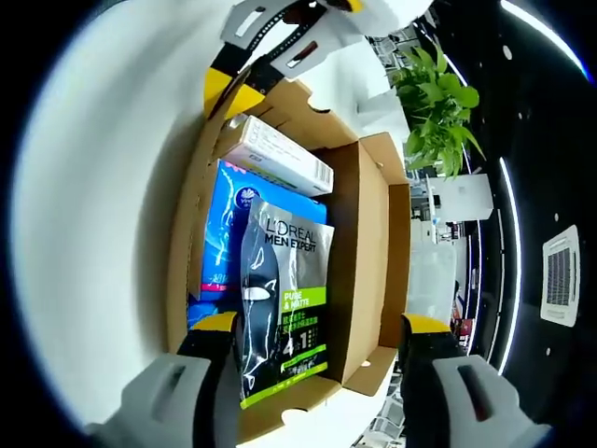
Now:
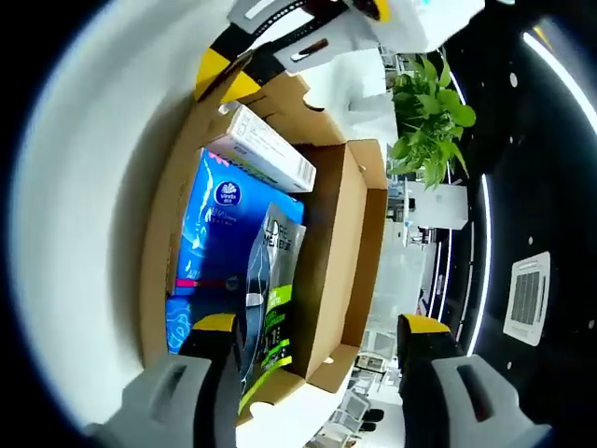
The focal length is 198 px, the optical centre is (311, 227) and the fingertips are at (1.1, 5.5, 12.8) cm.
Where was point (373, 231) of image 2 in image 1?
[400, 228]
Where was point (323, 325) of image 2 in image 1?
[357, 327]
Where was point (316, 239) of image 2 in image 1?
[342, 239]
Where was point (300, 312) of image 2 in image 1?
[335, 315]
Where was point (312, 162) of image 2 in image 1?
[328, 164]
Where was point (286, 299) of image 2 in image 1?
[317, 301]
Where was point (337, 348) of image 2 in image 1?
[374, 351]
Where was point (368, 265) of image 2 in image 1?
[399, 263]
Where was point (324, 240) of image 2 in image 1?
[350, 239]
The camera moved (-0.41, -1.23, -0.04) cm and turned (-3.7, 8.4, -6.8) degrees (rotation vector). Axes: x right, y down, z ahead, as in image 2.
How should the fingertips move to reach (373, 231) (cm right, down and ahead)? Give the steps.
Match in image 1: (400, 228)
Lens distortion: small
Without the rotation = (400, 228) rotated by (3.7, -8.4, 6.8) degrees = (367, 224)
Parallax in y = 224 - 231 = -7 px, too small to triangulate
Depth by eye ~ 34.3 cm
Right of the camera ~ 11.2 cm
Down from the camera ~ 0.8 cm
Offset = (right, down, depth) - fingertips = (11.2, 0.8, 34.3) - (1.1, 5.5, 12.8) = (10.1, -4.7, 21.5) cm
Between the fingers? no
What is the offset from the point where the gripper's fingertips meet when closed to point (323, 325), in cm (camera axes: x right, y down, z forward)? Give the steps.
Match in image 1: (357, 327)
Lens distortion: too large to triangulate
Depth by eye ~ 21.3 cm
Right of the camera ~ 1.4 cm
Down from the camera ~ 11.5 cm
Offset = (right, down, depth) - fingertips = (1.4, 11.5, 21.3) - (1.1, 5.5, 12.8) = (0.3, 6.0, 8.5) cm
Between the fingers? no
